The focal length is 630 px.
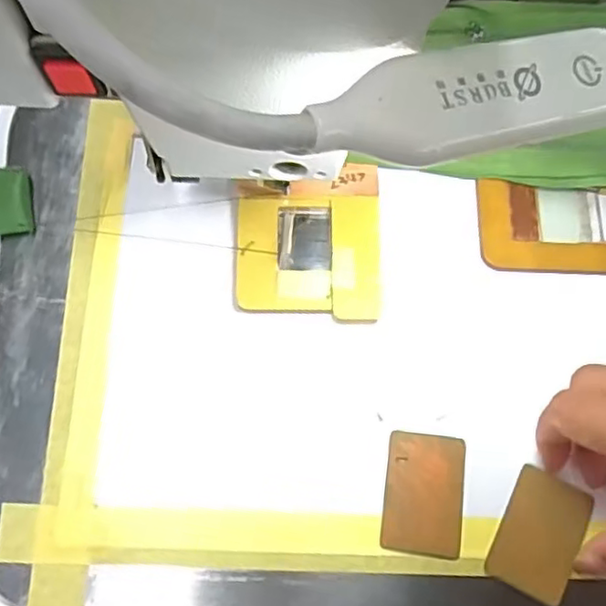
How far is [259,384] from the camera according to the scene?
301 millimetres

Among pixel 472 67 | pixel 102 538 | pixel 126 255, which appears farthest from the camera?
pixel 126 255

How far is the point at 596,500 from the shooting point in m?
0.29

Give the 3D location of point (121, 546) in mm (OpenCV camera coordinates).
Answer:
(-79, 106, 277)

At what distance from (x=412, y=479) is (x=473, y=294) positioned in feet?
0.32

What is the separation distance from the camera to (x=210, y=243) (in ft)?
1.05

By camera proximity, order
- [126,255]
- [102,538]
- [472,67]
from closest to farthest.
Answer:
[472,67], [102,538], [126,255]

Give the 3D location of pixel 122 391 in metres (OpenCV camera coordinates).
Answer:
(-0.084, 0.042, 0.295)

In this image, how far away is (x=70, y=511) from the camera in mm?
278

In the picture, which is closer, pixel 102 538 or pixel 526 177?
pixel 102 538

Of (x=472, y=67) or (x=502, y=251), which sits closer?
(x=472, y=67)

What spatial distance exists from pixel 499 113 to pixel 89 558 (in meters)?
0.24

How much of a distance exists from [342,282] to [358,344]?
0.102 ft

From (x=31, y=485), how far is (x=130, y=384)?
6.0 centimetres

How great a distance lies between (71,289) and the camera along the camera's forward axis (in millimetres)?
308

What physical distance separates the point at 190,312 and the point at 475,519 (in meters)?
0.16

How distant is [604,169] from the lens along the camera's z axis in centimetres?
32.7

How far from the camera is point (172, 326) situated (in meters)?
0.30

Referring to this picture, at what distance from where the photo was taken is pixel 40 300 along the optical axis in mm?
306

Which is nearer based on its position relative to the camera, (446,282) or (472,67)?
(472,67)

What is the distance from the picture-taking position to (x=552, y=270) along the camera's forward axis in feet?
1.05

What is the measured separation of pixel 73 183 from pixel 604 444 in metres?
0.27

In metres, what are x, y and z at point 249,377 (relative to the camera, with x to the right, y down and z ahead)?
(-0.025, 0.035, 0.301)
